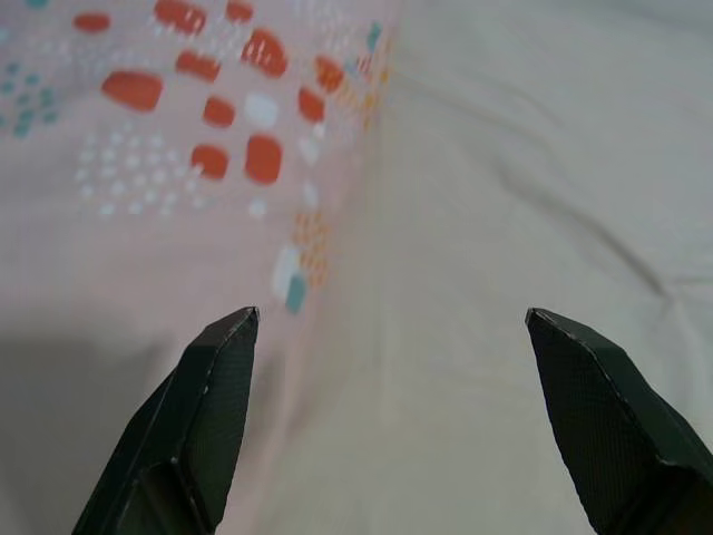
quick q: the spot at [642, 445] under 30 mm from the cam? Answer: no
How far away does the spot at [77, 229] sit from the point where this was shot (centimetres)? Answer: ~22.3 cm
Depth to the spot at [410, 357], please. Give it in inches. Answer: ~14.7 in
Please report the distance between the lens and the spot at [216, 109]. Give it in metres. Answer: ~0.285 m
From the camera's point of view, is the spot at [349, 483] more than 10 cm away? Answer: yes
